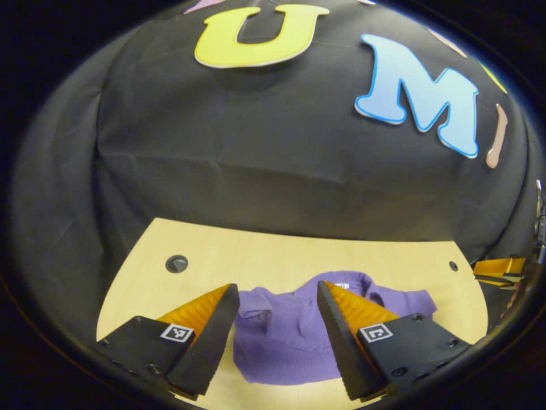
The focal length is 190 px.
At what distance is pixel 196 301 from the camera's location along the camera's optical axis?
104 millimetres

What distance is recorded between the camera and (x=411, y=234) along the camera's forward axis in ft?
1.719

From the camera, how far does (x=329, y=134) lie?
381mm

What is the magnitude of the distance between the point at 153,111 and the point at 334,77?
53.2 cm

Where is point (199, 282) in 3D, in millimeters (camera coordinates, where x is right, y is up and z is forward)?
(-170, -198, 353)

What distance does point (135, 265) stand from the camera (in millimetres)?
344

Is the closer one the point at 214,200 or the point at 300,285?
the point at 300,285

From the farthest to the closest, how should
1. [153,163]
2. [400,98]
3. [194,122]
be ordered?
[153,163]
[194,122]
[400,98]

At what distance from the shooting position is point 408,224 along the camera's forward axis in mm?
496

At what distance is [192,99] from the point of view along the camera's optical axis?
0.380 meters

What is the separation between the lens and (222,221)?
585 mm

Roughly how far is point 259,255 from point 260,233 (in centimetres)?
8.8

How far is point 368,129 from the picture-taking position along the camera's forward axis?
350 mm

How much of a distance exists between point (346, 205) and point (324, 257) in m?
0.175

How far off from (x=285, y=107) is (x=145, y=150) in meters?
0.479

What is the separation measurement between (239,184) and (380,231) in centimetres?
48.3

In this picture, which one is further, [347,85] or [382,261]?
[382,261]

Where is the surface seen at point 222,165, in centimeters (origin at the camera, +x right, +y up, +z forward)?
(-14.0, 12.4, 47.4)

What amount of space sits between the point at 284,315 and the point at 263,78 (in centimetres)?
58.6

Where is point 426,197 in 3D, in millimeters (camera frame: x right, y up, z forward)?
(488, 28, 422)

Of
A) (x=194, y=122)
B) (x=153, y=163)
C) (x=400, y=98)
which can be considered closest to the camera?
(x=400, y=98)

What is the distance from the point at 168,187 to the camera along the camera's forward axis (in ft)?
1.788
